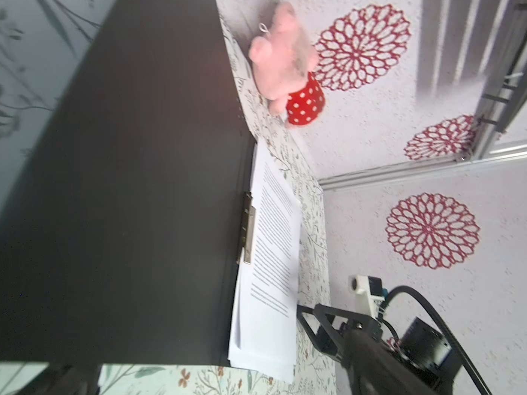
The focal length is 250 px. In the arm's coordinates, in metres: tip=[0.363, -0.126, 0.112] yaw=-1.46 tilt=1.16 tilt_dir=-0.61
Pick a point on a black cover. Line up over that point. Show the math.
Black cover: pixel (102, 278)
Where the gripper would land: (75, 325)
Gap right in the picture ≈ 0.013 m
Gap up in the picture ≈ 0.025 m
Picture right, in the arm's axes = (cos(yaw), sin(yaw)) = (cos(-1.46), sin(-1.46)) = (0.111, -0.994)
Picture up, in the arm's axes = (-sin(yaw), cos(yaw)) = (0.994, 0.111)
Move = gap right × picture right + gap up × picture up = 0.013 × (0.111, -0.994) + 0.025 × (0.994, 0.111) = (0.026, -0.010) m
Goal = tip + move = (0.363, -0.126) + (0.026, -0.010) = (0.389, -0.136) m
Length of the move = √(0.026² + (-0.010)²) = 0.028 m
Lined up before the move (within 0.02 m)? 0.028 ≥ 0.02, so no
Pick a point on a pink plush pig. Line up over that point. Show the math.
Pink plush pig: pixel (284, 55)
Where the gripper would land: (75, 325)
Gap right in the picture ≈ 0.231 m
Gap up in the picture ≈ 0.348 m
Picture right, in the arm's axes = (cos(yaw), sin(yaw)) = (cos(-1.46), sin(-1.46)) = (0.111, -0.994)
Picture up, in the arm's axes = (-sin(yaw), cos(yaw)) = (0.994, 0.111)
Move = gap right × picture right + gap up × picture up = 0.231 × (0.111, -0.994) + 0.348 × (0.994, 0.111) = (0.372, -0.191) m
Goal = tip + move = (0.363, -0.126) + (0.372, -0.191) = (0.735, -0.317) m
Length of the move = √(0.372² + (-0.191)²) = 0.418 m
Lined up before the move (within 0.02 m)? 0.418 ≥ 0.02, so no
